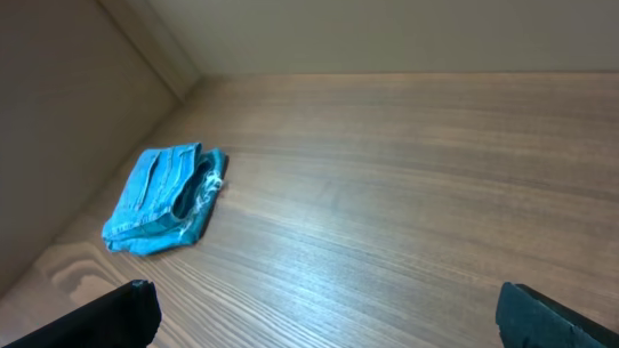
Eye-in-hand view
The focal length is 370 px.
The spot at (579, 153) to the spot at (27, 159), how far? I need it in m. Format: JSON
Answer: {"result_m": 1.043}
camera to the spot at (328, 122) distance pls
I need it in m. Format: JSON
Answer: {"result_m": 0.730}
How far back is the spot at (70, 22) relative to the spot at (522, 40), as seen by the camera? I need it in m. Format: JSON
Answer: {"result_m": 0.302}
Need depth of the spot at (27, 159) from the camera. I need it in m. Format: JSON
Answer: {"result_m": 0.838}
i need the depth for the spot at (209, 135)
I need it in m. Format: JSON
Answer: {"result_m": 0.887}
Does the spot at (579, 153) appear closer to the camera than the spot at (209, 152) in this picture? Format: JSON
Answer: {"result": true}
